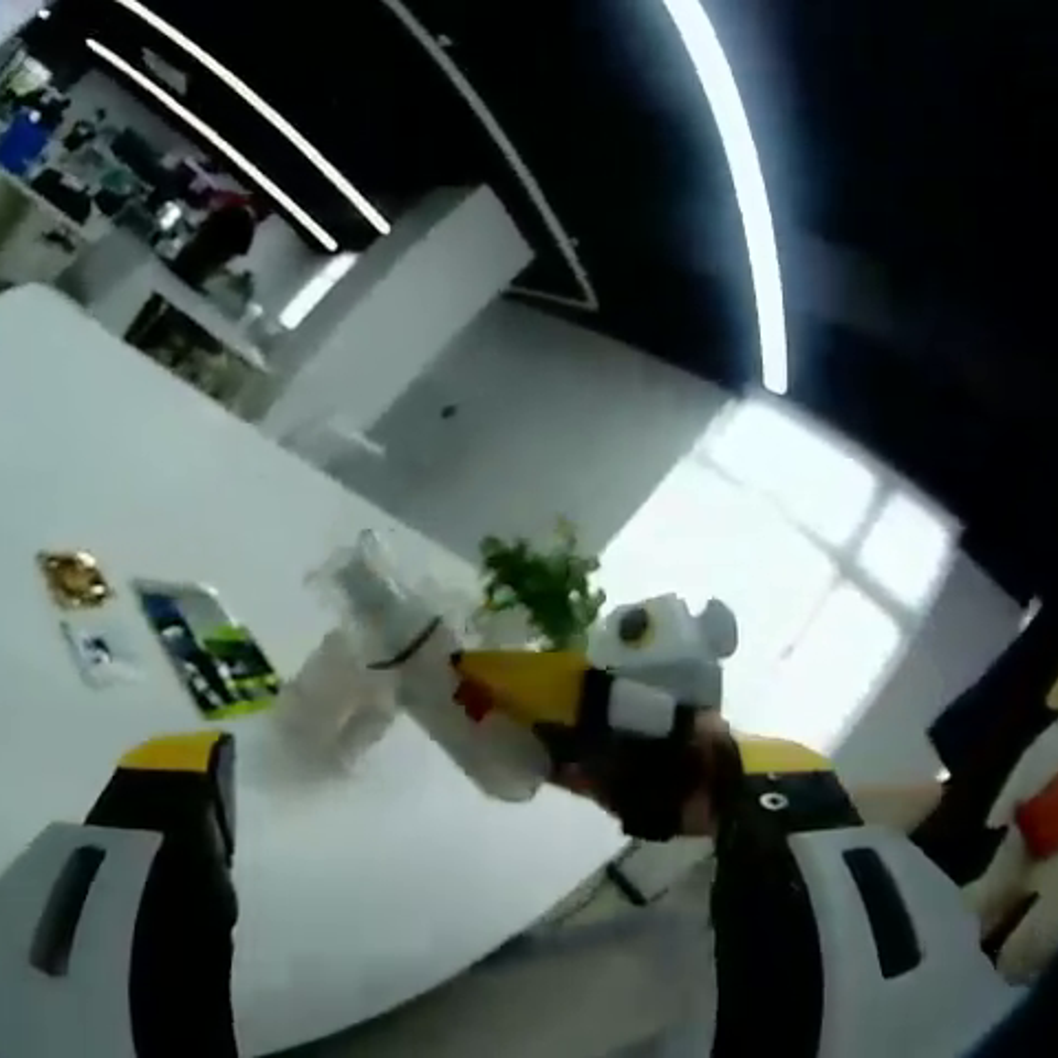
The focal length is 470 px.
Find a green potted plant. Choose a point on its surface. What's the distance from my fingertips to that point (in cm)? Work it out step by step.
Where the fingertips would meet: pixel (466, 708), depth ≈ 12.4 cm
Green potted plant: pixel (536, 583), depth ≈ 111.9 cm
Ahead = object depth − fingertip depth = 111.9 − 12.4 = 99.5 cm
Right of the fingertips ≈ 14.9 cm
Down from the fingertips ≈ 8.2 cm
Total distance = √(ahead² + right² + down²) = √(99.5² + 14.9² + 8.2²) = 100.9 cm
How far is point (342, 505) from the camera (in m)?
1.184
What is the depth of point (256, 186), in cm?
373.6
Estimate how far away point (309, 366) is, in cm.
274.6
